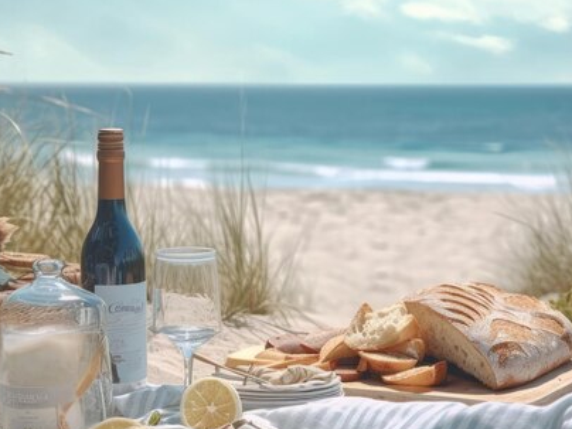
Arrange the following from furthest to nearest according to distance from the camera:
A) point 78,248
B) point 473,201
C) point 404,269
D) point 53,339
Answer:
point 473,201 → point 404,269 → point 78,248 → point 53,339

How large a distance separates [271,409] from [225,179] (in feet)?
11.7

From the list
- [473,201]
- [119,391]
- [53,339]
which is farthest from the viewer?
[473,201]

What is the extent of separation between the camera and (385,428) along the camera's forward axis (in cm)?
265

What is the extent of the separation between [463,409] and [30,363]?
1029 mm

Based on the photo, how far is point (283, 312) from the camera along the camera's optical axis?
5.90m

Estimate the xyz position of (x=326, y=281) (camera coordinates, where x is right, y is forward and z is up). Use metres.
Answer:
(0.38, 10.48, -0.63)

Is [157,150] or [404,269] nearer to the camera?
[404,269]

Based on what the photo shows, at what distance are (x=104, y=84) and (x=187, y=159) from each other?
4911cm

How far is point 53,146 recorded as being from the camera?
586cm

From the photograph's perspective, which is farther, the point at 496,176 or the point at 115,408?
the point at 496,176

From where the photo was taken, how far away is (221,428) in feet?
8.29

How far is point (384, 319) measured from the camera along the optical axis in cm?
340

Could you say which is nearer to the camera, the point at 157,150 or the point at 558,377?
the point at 558,377

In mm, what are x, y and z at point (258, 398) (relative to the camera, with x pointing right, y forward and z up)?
(-73, 2899, -486)

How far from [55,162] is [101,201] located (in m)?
2.87

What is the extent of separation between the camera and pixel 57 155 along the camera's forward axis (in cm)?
576

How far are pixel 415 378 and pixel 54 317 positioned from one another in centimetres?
115

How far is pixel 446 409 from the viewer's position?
266 cm

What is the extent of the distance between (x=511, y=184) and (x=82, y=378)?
64.8 feet

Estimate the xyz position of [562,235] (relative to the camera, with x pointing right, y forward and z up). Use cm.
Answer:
(168, 666, -13)

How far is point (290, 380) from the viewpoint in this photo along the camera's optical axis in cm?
297

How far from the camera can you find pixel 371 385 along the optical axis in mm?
3241
